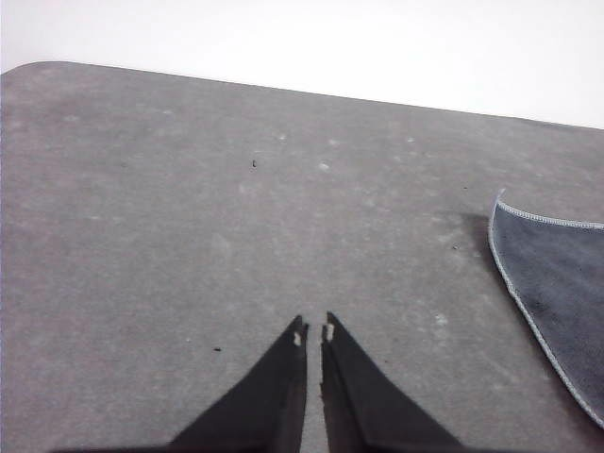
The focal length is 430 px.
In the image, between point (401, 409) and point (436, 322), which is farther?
point (436, 322)

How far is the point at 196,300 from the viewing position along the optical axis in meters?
0.283

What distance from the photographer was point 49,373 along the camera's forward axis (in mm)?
225

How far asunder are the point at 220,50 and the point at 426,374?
0.581 meters

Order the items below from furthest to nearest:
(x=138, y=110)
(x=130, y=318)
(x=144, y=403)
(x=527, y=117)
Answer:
(x=527, y=117) → (x=138, y=110) → (x=130, y=318) → (x=144, y=403)

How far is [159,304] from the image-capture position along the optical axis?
27.5 cm

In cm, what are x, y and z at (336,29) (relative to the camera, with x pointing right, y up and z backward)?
(3.4, 29.8, -65.3)

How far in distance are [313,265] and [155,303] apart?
0.117m

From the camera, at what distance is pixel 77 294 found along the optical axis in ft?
0.893

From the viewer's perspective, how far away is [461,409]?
0.242m

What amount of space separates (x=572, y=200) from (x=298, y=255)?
354 millimetres

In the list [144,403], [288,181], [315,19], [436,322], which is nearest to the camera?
[144,403]

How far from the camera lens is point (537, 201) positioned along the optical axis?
1.586 ft

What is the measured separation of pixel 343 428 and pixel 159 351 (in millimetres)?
190

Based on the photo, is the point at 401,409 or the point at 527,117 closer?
the point at 401,409

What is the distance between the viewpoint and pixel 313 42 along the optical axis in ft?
2.171

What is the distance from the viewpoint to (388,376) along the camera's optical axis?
0.834 feet

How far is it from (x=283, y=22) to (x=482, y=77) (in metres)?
0.330

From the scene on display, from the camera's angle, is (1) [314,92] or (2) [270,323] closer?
(2) [270,323]

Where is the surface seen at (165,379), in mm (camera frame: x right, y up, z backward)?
(-80, -83, -231)

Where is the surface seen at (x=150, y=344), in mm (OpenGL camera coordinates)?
(-95, -69, -249)

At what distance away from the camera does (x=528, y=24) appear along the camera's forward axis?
65.6 centimetres

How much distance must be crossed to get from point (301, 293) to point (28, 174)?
272mm
